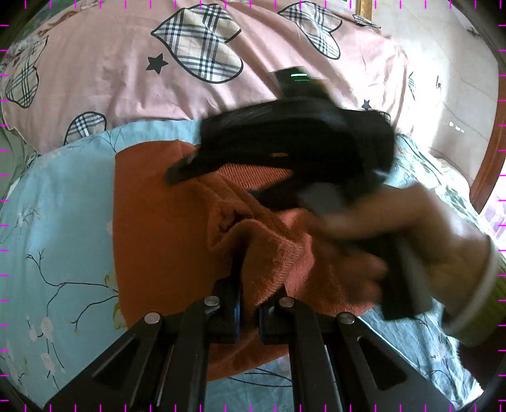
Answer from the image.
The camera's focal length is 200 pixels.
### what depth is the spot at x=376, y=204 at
9.1 centimeters.

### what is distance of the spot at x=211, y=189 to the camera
14.7 centimeters.

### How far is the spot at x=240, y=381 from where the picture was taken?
11.3 centimeters.

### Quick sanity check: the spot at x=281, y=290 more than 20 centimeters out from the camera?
No.

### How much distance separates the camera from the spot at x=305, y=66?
36.2 centimeters.

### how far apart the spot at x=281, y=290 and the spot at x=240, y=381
10.3 centimeters.

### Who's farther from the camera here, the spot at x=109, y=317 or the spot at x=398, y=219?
The spot at x=109, y=317.

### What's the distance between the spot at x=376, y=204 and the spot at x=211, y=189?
11.4 centimeters.

